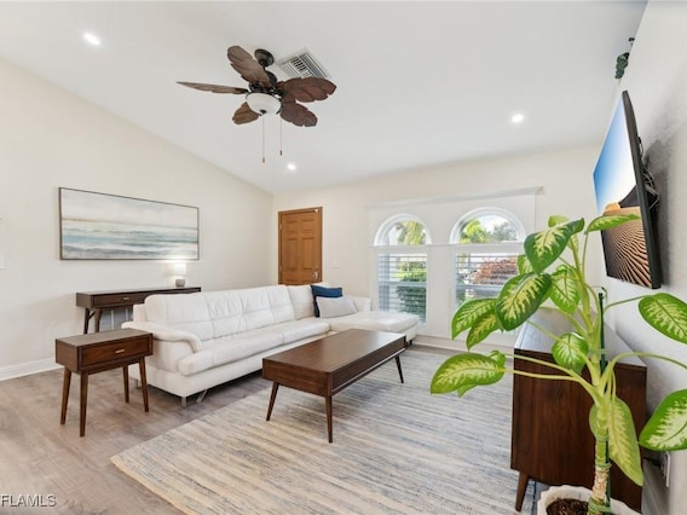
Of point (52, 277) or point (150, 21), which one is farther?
point (52, 277)

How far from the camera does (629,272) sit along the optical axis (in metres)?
1.58

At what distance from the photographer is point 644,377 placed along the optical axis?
48.1 inches

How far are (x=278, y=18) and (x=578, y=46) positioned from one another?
2141 millimetres

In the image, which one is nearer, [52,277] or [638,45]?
[638,45]

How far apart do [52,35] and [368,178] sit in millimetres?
3719

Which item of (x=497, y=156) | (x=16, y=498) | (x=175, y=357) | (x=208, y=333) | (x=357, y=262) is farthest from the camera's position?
(x=357, y=262)

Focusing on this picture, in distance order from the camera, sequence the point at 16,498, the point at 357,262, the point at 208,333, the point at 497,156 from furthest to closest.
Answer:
the point at 357,262 → the point at 497,156 → the point at 208,333 → the point at 16,498

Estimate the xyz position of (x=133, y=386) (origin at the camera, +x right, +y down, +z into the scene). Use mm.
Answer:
(-1985, 1225, 3198)

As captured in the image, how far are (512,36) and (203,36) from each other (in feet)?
7.95

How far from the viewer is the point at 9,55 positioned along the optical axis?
11.3 feet

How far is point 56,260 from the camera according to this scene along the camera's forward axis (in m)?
3.88

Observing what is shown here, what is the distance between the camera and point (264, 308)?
4.10 m

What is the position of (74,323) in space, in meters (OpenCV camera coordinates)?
(-3.16, 0.78, 4.01)

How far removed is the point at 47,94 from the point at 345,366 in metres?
4.44

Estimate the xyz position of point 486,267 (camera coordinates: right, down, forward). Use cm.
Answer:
(188, 14, 416)

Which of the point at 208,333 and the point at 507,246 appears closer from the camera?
the point at 208,333

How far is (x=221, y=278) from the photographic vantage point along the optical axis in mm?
5535

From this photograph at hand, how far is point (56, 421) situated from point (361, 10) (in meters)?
3.69

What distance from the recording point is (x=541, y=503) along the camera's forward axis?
113 centimetres

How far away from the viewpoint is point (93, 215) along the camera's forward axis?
13.5 ft

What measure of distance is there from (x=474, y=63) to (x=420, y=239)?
2.61 m

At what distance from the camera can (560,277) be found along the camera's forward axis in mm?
997
